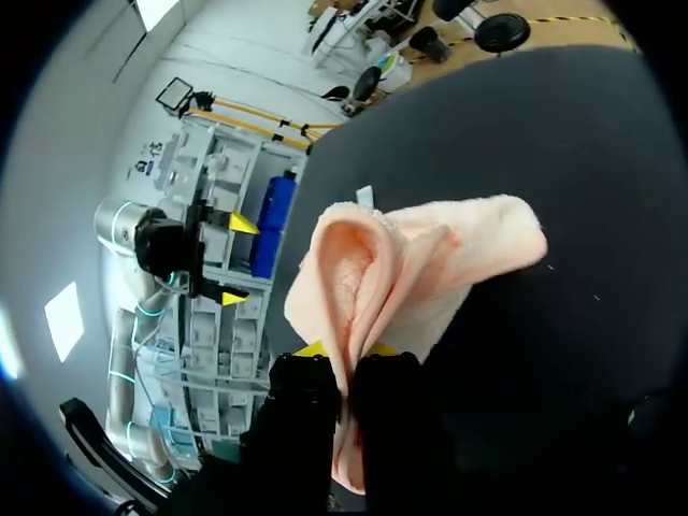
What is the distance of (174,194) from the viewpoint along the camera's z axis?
1.385 metres

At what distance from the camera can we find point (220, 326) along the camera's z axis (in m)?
1.793

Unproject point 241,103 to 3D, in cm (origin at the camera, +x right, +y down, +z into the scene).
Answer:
(-101.9, -143.3, 160.4)

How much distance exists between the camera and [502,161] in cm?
15.3

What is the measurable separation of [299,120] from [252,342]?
7.239ft

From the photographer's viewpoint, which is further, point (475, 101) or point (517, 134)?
point (475, 101)

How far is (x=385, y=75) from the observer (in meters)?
1.351

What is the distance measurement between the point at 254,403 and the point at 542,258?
287.9cm

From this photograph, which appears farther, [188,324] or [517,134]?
[188,324]

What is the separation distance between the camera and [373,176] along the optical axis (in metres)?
0.333

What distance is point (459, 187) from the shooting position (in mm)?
194

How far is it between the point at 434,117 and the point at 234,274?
1.839 m

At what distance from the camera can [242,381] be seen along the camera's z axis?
6.497ft

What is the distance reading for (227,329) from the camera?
5.999ft

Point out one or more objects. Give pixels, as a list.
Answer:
- cloth [419, 259]

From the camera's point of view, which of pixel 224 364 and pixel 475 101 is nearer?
pixel 475 101

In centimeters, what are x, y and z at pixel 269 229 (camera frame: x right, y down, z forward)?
(-65.4, -21.3, 176.3)

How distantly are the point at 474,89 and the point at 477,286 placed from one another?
0.719 feet
